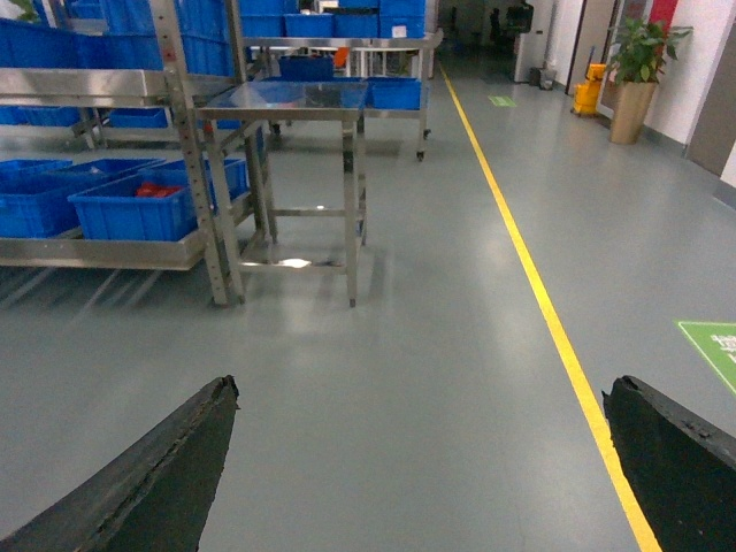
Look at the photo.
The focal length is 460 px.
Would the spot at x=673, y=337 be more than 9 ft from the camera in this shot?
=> no
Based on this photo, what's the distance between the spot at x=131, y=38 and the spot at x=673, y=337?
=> It's about 7.6 ft.
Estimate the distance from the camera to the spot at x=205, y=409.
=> I'd estimate 0.3 ft.
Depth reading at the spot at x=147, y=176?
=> 6.5 ft.
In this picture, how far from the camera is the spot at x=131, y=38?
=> About 5.6 ft.
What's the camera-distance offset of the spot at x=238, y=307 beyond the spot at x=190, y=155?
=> My estimate is 1.2 ft.
